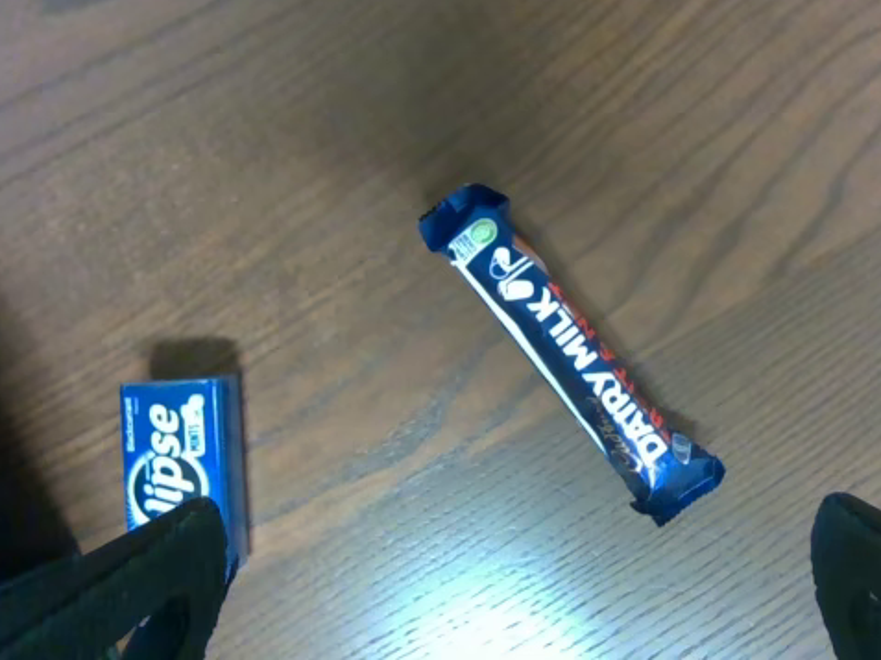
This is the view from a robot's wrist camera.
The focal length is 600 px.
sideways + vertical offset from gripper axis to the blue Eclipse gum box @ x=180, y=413 12.5 cm left and 5.3 cm down
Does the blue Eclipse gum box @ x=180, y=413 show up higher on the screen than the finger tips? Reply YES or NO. YES
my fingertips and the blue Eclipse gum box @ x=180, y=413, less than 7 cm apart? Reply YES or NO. NO
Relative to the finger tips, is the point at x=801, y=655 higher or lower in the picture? lower
